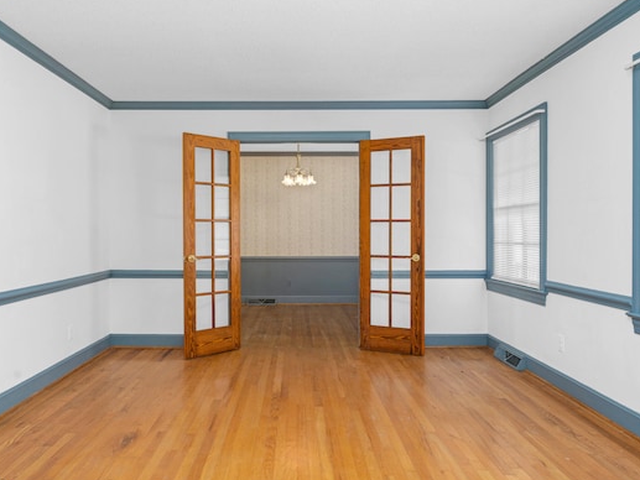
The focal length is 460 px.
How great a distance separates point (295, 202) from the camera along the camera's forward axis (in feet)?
26.5

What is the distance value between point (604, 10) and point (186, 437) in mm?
3742

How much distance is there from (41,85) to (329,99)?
8.87 feet

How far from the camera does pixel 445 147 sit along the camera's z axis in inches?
198

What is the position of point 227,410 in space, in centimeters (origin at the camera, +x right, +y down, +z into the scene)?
(-64, 117, 309)

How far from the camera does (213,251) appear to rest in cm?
469

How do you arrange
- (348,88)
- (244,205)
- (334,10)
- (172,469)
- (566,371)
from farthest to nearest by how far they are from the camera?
(244,205) → (348,88) → (566,371) → (334,10) → (172,469)

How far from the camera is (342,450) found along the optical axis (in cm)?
252

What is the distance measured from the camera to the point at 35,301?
11.0 ft

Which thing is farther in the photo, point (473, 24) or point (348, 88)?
point (348, 88)

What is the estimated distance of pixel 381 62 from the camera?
3.85 meters

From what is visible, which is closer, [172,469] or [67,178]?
[172,469]

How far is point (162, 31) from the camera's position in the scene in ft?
10.4

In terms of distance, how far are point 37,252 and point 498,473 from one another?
11.3 ft

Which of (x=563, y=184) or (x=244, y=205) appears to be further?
(x=244, y=205)

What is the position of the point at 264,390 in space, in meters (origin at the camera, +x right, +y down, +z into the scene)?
(-0.44, 1.17, 3.50)

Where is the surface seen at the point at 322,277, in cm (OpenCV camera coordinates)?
(3, 67, 805)

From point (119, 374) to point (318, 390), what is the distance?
1.77m

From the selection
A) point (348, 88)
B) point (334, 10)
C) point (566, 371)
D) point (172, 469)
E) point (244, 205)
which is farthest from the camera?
point (244, 205)

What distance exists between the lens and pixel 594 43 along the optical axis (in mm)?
3277

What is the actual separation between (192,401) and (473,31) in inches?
131

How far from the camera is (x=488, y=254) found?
196 inches

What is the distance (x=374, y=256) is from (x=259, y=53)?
7.84 ft
